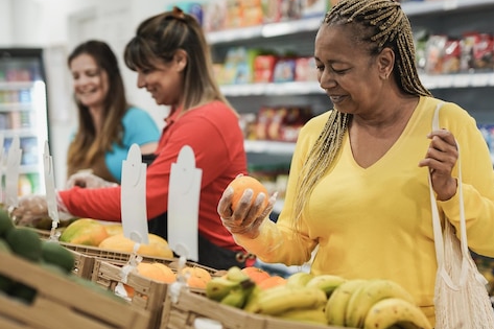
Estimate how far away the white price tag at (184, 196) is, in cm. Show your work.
Opposite edges: (186, 145), (181, 258)
True size ≈ 23.5 cm
Size in the image = √((186 − 181)² + (258 − 145)²) = 113 px
Focal length ≈ 880 px
Depth = focal length × true size ÷ size in the image = 880 × 23.5 ÷ 113 = 183.0 cm
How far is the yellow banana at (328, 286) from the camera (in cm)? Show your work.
Opposite edges: (307, 282), (345, 282)
True size ≈ 6.9 cm
Size in the image = 345 − 307 = 38 px
Depth = focal length × true size ÷ size in the image = 880 × 6.9 ÷ 38 = 159.8 cm
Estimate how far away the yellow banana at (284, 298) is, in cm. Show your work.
Opposite edges: (250, 308), (325, 295)
True size ≈ 13.0 cm
Size in the image = √((325 − 250)² + (308 − 295)²) = 76 px
Depth = focal length × true size ÷ size in the image = 880 × 13.0 ÷ 76 = 150.5 cm
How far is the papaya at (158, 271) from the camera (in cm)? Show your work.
Opposite edges: (136, 267), (175, 276)
True size ≈ 8.7 cm
Size in the image = √((175 − 136)² + (276 − 267)²) = 40 px
Depth = focal length × true size ÷ size in the image = 880 × 8.7 ÷ 40 = 191.4 cm
